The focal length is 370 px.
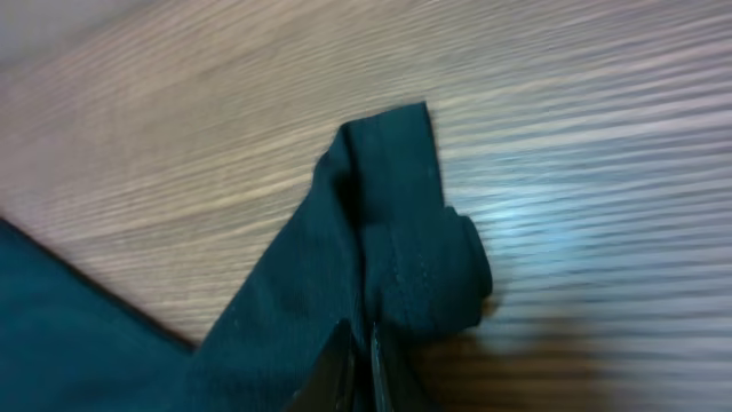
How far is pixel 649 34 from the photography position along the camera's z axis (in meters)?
0.122

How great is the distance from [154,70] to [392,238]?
0.606 ft

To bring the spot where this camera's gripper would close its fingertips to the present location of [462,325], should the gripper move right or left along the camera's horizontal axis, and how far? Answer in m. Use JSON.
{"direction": "right", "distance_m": 0.032}

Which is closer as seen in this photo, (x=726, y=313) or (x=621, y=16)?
(x=726, y=313)

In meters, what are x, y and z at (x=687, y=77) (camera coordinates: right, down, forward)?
(0.102, -0.040, 0.115)

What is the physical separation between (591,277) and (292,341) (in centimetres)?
10.4

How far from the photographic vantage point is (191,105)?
19.9 cm

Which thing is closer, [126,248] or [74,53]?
[126,248]

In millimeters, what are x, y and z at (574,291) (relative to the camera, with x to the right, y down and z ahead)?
(64, 26, 111)

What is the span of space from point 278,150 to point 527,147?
0.339ft

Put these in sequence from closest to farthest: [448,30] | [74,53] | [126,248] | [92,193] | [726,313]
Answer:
[726,313], [448,30], [126,248], [92,193], [74,53]

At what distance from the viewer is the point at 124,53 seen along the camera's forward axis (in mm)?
238

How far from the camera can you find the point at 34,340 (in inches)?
7.54

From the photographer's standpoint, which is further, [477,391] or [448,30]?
[448,30]

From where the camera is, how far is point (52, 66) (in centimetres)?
26.8

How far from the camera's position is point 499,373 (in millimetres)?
112

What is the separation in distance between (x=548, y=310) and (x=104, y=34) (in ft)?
1.023

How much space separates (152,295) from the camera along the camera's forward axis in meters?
0.172

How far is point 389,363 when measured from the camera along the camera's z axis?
68 millimetres

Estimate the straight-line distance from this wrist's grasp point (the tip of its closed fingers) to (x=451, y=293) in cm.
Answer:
3.9

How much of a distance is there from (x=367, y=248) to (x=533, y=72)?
8.8cm

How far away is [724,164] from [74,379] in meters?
0.268

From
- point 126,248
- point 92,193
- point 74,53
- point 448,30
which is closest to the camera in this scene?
point 448,30

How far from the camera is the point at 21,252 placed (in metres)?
0.216

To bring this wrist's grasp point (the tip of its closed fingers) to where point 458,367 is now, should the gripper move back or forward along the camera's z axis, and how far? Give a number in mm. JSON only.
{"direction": "forward", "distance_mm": 22}

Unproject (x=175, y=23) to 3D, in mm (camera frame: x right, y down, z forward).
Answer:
(-115, -111, 225)

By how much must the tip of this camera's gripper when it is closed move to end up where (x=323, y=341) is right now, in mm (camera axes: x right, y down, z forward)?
(-14, 16, 42)
